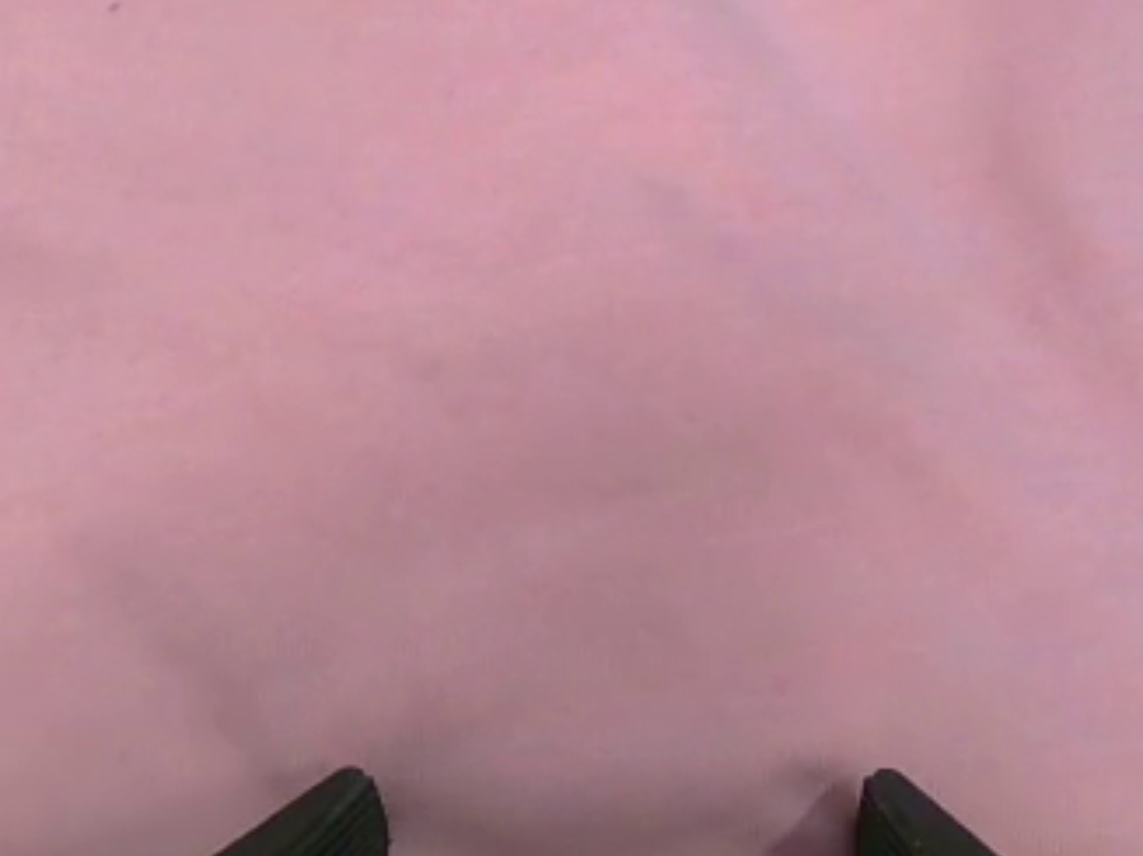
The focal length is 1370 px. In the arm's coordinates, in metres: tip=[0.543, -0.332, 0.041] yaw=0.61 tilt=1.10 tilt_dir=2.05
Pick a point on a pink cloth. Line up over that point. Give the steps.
Pink cloth: pixel (616, 309)
Spot straight below the gripper: (617, 783)
Gap right in the picture ≈ -0.002 m
Gap up in the picture ≈ 0.051 m
Picture right, in the arm's axes = (cos(yaw), sin(yaw)) = (cos(0.61), sin(0.61)) = (0.820, 0.573)
Picture up, in the arm's axes = (-sin(yaw), cos(yaw)) = (-0.573, 0.820)
Move = gap right × picture right + gap up × picture up = -0.002 × (0.820, 0.573) + 0.051 × (-0.573, 0.820) = (-0.031, 0.041) m
Goal = tip + move = (0.543, -0.332) + (-0.031, 0.041) = (0.512, -0.291) m
Length of the move = √((-0.031)² + 0.041²) = 0.051 m
Lined up to begin with (within 0.02 m)? 0.051 ≥ 0.02, so no
